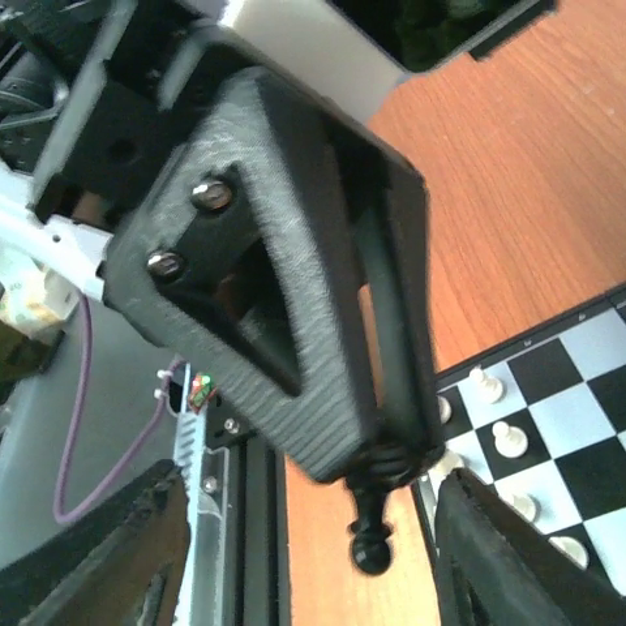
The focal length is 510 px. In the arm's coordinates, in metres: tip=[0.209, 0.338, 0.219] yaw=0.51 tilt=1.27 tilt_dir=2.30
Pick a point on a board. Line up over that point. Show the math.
Board: at (616, 387)
Spot straight below the gripper: (317, 484)
Gap right in the image ≈ 0.051 m
Gap up in the image ≈ 0.099 m
Image right, in the arm's axes = (cos(yaw), sin(yaw)) = (cos(0.51), sin(0.51)) = (0.873, 0.488)
Image up, in the arm's axes = (-sin(yaw), cos(yaw)) = (-0.488, 0.873)
Move = gap right × image right + gap up × image up = 0.051 × (0.873, 0.488) + 0.099 × (-0.488, 0.873) = (-0.004, 0.111) m
Goal = tip + move = (0.209, 0.338) + (-0.004, 0.111) = (0.205, 0.449) m
Distance to move = √((-0.004)² + 0.111²) = 0.111 m
Lined up before the move (within 0.02 m)? 0.111 ≥ 0.02, so no
